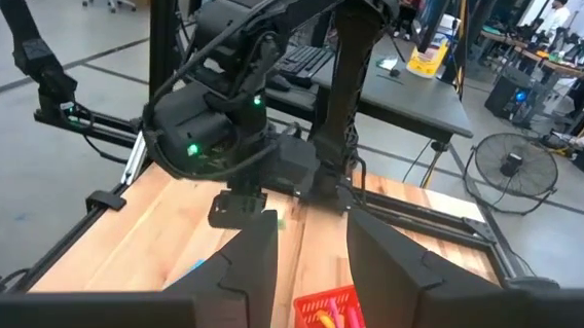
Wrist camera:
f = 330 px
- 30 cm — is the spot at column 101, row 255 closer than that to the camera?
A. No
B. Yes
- A
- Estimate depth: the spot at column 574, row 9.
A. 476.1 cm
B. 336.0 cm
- A
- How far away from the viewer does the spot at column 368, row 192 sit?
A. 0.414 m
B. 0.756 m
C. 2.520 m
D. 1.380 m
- B
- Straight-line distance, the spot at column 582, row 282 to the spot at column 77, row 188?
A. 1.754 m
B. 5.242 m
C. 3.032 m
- C
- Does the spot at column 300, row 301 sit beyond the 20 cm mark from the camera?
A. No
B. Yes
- B
